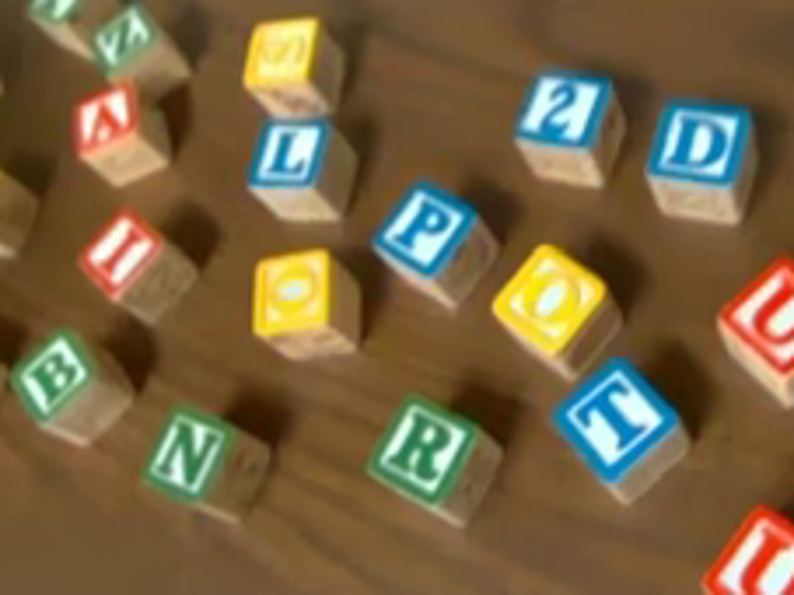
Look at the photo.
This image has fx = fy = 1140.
[INFO] the green-lettered cube near [435, 456] - width (centimeters): 4
[INFO] width (the yellowish cube near [554, 302]) (centimeters): 4
[INFO] closer to camera (the green-lettered cube near [435, 456] vs the light-wood cube near [295, 68]): green-lettered cube
